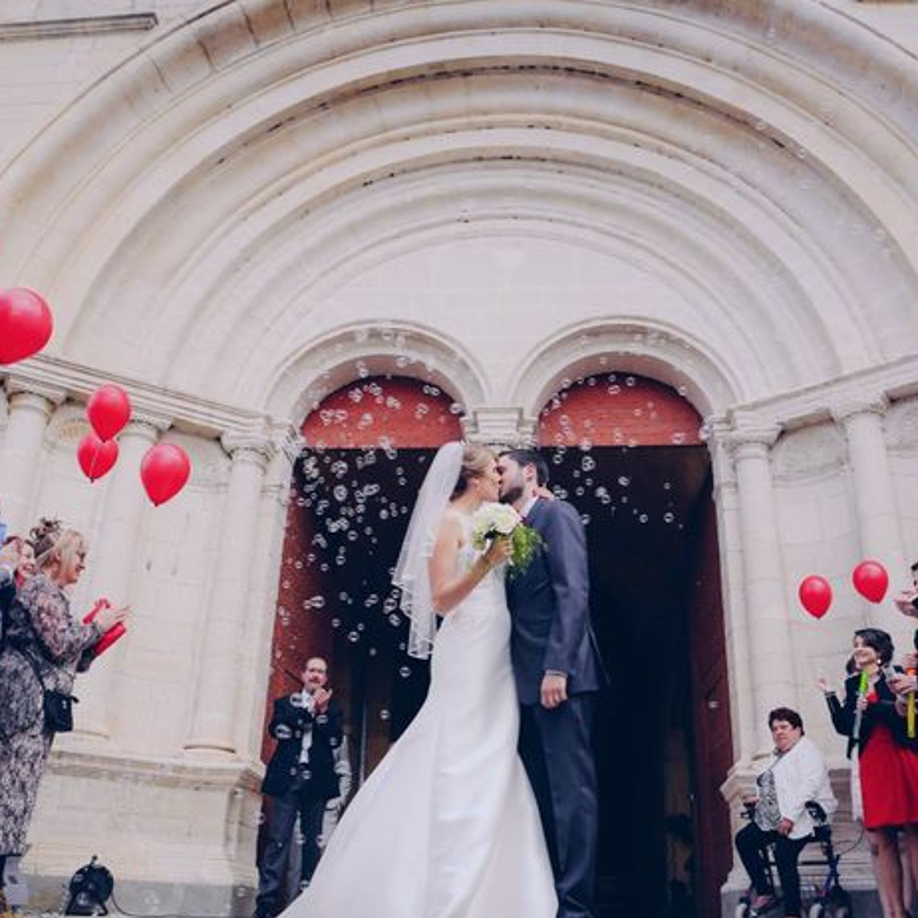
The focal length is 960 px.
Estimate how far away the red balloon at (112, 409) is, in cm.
659.8
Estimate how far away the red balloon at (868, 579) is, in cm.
727.3
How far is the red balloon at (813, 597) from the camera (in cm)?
773.4
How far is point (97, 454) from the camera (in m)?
6.848
